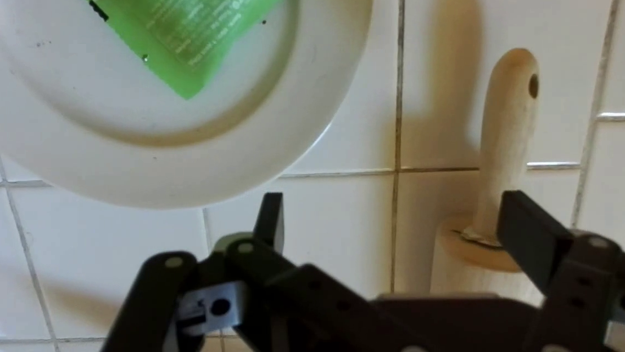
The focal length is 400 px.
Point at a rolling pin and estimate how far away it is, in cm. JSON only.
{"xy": [474, 267], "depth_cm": 19.7}
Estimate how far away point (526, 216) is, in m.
0.139
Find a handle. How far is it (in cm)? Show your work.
Position in the image: (513, 86)
Endpoints: (495, 240), (517, 48)
Apparent span = sqrt((517 - 495)**2 + (240 - 48)**2) = 193 px
True span ~ 8.6 cm
Depth = focal length * true span / apparent span = 400 * 8.6 / 193 = 17.8 cm
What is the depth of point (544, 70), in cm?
20.7
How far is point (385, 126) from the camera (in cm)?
21.9
